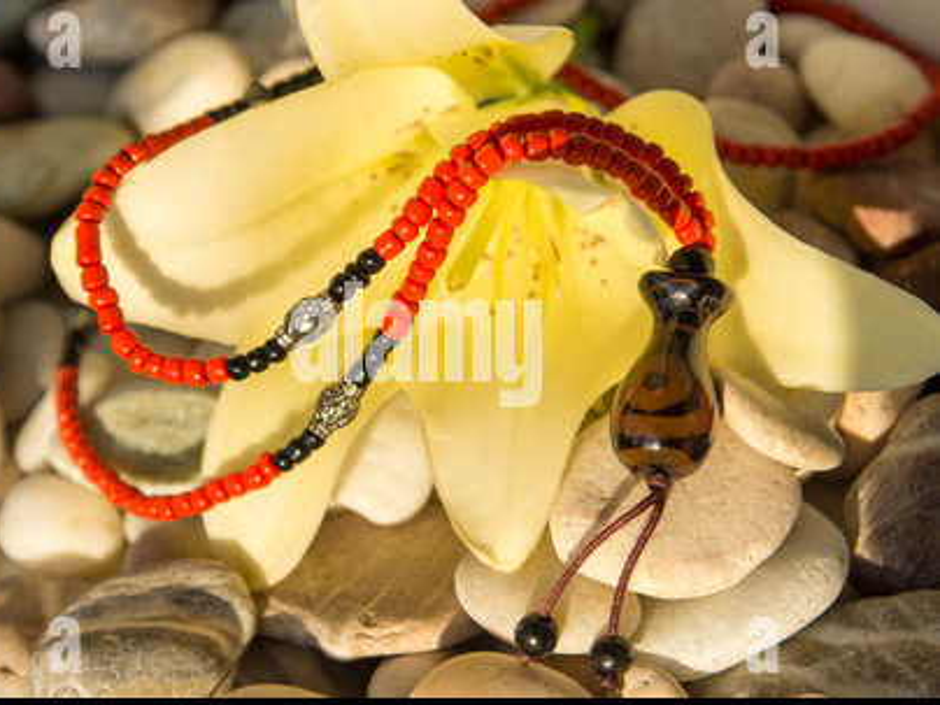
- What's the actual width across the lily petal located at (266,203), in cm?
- 3.8 cm
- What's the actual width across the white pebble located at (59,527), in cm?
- 2.7 cm
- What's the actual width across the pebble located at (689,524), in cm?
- 4.7 cm
